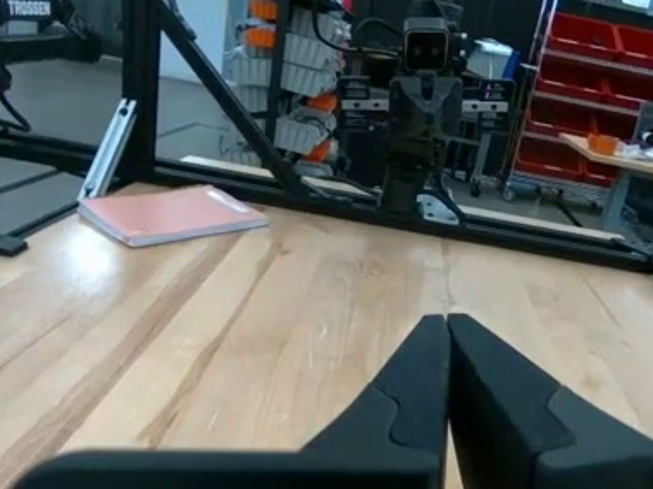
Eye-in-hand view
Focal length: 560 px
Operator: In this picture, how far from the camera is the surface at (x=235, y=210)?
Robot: ~0.699m
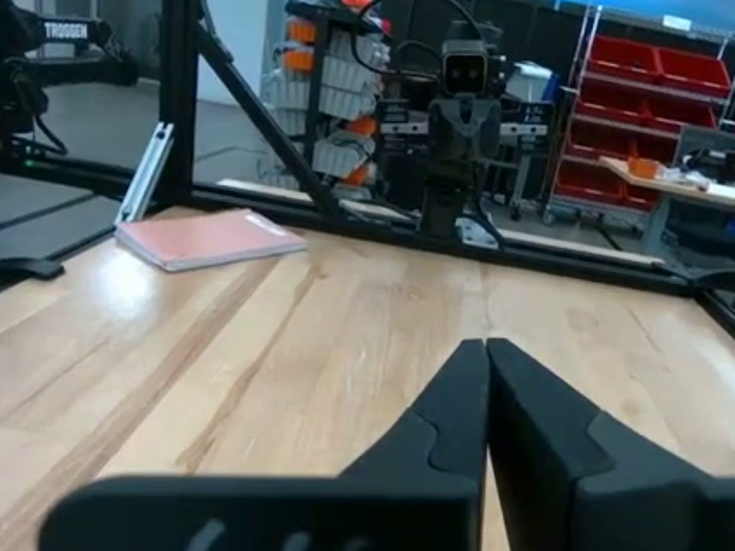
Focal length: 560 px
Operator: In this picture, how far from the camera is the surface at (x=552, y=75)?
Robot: ~3.608m
